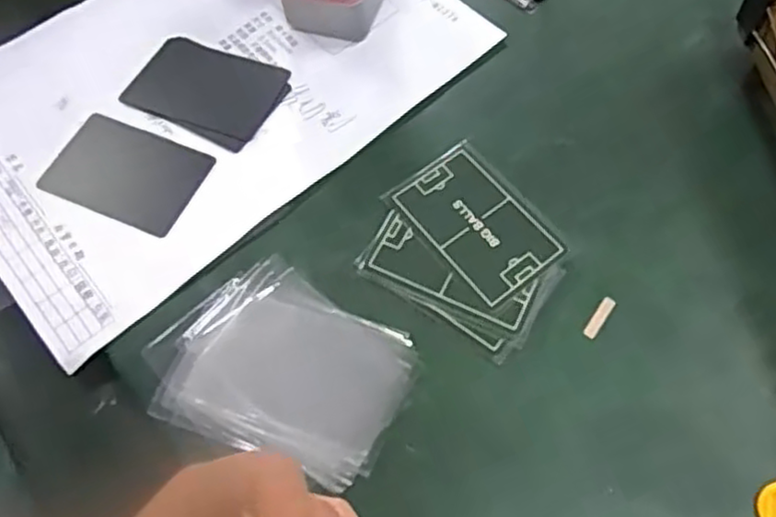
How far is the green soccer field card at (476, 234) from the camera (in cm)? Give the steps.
Endpoints: (425, 166), (532, 280)
Physical size ≈ 8.0 cm
Size in the image = √((532 − 425)² + (280 − 166)²) = 156 px
Focal length ≈ 710 px
Depth = focal length × physical size ÷ size in the image = 710 × 8.0 ÷ 156 = 36.4 cm
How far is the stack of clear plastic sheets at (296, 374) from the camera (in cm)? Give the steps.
Endpoints: (145, 347), (369, 466)
Physical size ≈ 11.7 cm
Size in the image = √((369 − 145)² + (466 − 347)²) = 254 px
Depth = focal length × physical size ÷ size in the image = 710 × 11.7 ÷ 254 = 32.7 cm
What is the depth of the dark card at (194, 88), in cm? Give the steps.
Endpoints: (148, 61), (270, 115)
Physical size ≈ 8.0 cm
Size in the image = √((270 − 148)² + (115 − 61)²) = 133 px
Depth = focal length × physical size ÷ size in the image = 710 × 8.0 ÷ 133 = 42.7 cm
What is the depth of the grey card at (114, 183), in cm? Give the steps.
Endpoints: (61, 151), (189, 203)
Physical size ≈ 7.7 cm
Size in the image = √((189 − 61)² + (203 − 151)²) = 138 px
Depth = focal length × physical size ÷ size in the image = 710 × 7.7 ÷ 138 = 39.6 cm
